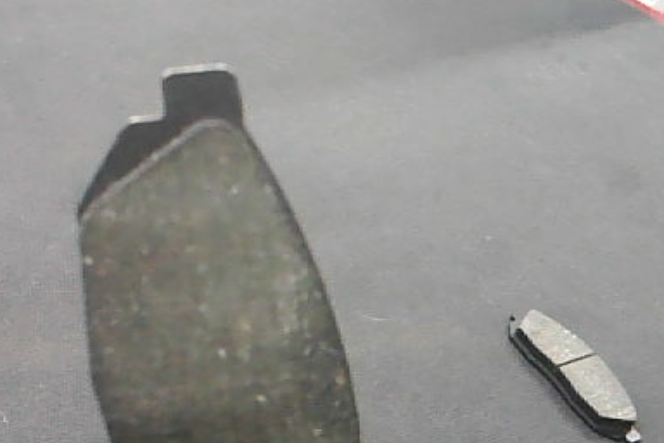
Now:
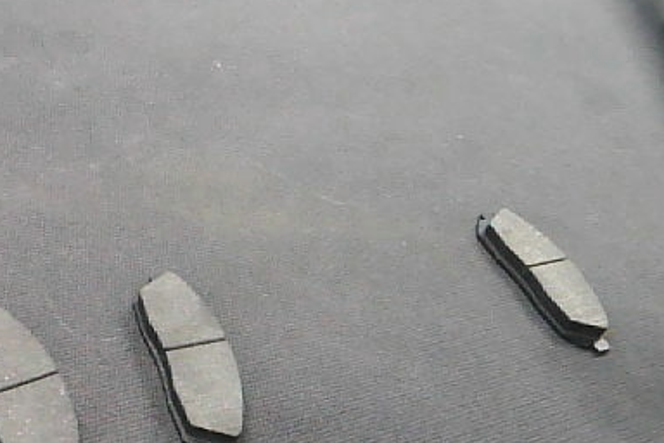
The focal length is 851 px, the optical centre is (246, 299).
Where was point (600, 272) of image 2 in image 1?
[630, 360]
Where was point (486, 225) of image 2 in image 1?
[516, 328]
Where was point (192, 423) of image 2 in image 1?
out of view
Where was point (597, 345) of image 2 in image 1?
[629, 436]
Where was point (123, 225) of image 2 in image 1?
hidden
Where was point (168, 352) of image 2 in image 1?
out of view
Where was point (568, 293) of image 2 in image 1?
[596, 389]
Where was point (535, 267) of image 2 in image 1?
[564, 366]
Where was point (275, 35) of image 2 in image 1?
[311, 159]
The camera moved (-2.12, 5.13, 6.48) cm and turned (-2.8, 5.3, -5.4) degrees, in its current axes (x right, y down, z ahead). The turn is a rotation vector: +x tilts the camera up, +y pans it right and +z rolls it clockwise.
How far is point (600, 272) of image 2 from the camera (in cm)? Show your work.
Same point in image 1: (630, 360)
Lens distortion: small
With the camera's turn undone = (630, 360) rotated by (2.8, -5.3, 5.4) degrees = (533, 348)
Parallax in y = 348 - 272 = 76 px
Pixels from centre = 348 - 299 = 49 px
Depth = (focal length × move down - pixels from centre × move ahead) / parallax = (851 × 5.13 - 49 × 6.48) / 76 = (4365.63 - 317.52) / 76 = 4048.11 / 76 = 53.3 cm
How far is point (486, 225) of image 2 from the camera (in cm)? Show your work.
Same point in image 1: (516, 328)
Lens distortion: small
With the camera's turn undone = (516, 328) rotated by (2.8, -5.3, 5.4) degrees = (430, 307)
Parallax in y = 307 - 225 = 82 px
Pixels from centre = 307 - 299 = 8 px
Depth = (focal length × move down - pixels from centre × move ahead) / parallax = (851 × 5.13 - 8 × 6.48) / 82 = (4365.63 - 51.84) / 82 = 4313.79 / 82 = 52.6 cm
